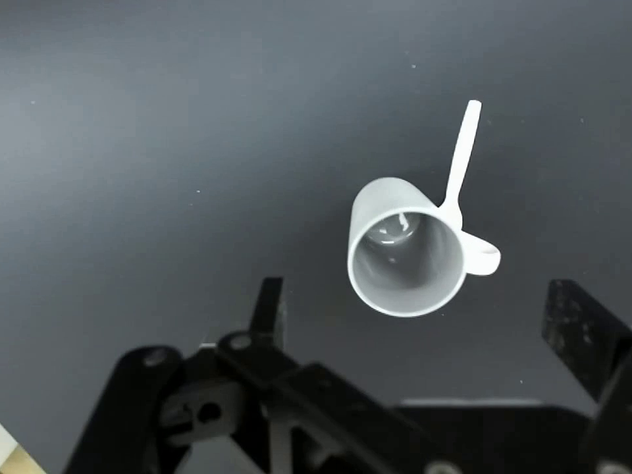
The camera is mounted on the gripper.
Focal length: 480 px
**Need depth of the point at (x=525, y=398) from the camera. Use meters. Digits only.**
0.53

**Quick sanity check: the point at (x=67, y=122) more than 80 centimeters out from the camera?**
No

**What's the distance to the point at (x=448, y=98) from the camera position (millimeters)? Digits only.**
426

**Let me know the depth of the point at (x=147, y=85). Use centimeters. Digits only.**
43

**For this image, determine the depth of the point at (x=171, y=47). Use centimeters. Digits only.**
42

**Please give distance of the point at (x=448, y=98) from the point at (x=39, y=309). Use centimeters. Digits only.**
46

